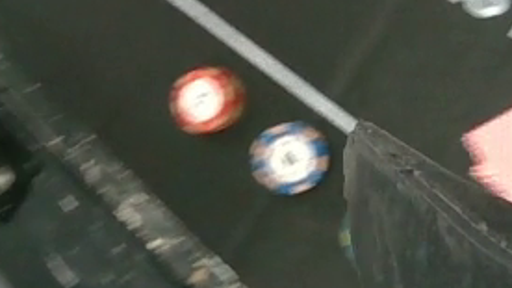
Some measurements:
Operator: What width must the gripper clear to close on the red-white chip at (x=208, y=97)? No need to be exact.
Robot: About 5 cm
